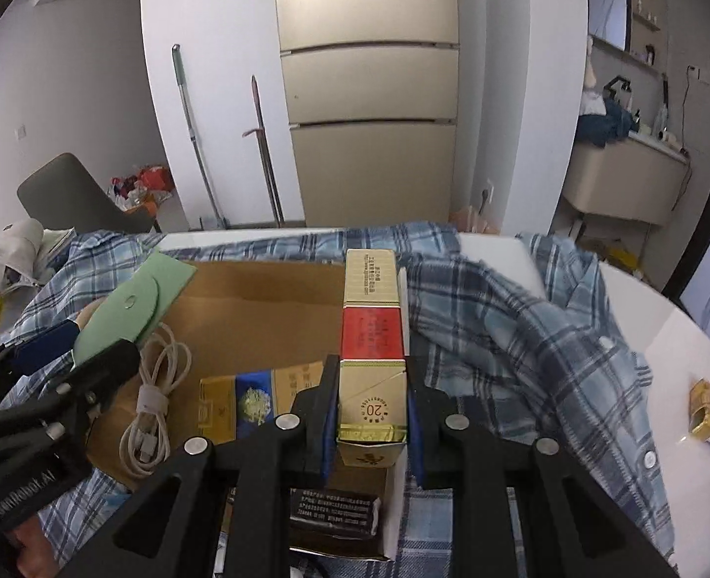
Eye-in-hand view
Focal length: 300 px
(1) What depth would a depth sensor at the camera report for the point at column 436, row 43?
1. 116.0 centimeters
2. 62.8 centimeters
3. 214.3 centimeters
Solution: 2. 62.8 centimeters
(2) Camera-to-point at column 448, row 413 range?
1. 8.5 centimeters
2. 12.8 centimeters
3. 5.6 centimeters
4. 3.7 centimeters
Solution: 1. 8.5 centimeters
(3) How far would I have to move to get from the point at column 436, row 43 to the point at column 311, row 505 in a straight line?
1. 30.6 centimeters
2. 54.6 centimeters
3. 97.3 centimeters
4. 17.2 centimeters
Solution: 3. 97.3 centimeters
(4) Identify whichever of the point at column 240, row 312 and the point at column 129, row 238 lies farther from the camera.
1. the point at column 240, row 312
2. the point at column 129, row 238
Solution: 2. the point at column 129, row 238
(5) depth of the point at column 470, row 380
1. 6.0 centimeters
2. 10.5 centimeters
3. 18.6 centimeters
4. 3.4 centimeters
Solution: 3. 18.6 centimeters
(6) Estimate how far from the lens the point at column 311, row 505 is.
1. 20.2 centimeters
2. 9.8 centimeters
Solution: 2. 9.8 centimeters
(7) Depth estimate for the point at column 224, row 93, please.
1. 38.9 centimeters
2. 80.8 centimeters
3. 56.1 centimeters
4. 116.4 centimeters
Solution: 4. 116.4 centimeters
